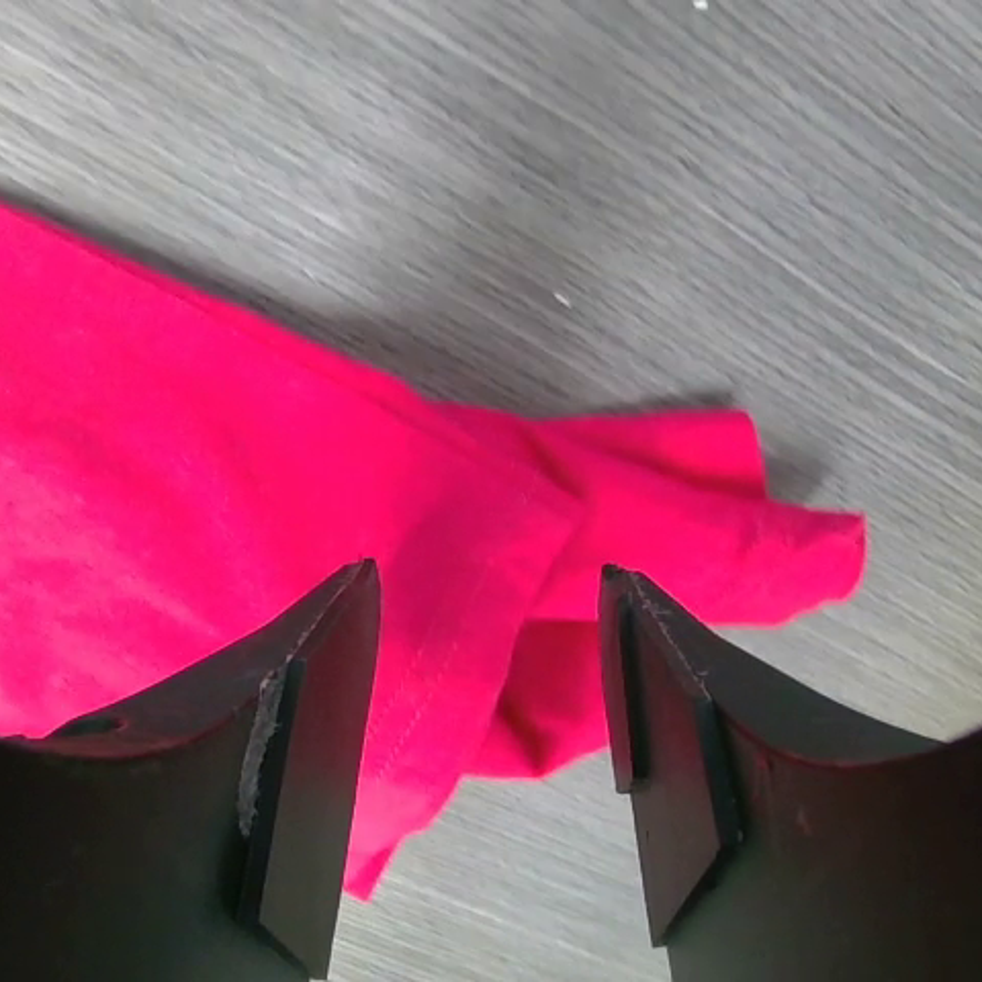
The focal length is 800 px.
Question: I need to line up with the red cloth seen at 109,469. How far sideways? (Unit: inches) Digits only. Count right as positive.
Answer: -3.1

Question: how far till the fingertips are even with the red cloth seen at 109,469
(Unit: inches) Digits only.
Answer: 1.0

